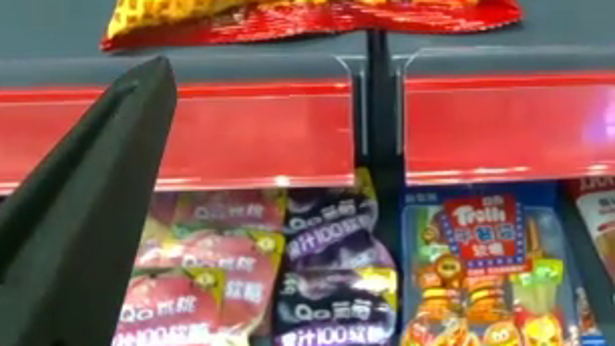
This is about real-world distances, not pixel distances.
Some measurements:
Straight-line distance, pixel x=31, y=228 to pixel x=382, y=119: one hundred seventy-two millimetres.
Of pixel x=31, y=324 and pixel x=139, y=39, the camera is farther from pixel x=139, y=39.
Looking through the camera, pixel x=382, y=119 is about two hundred forty-six millimetres away.
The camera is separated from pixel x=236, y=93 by two hundred forty-two millimetres.
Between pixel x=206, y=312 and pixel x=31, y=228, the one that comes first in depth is pixel x=31, y=228.
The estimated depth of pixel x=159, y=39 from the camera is two hundred forty-eight millimetres.
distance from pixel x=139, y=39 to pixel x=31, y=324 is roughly one hundred eighty-six millimetres
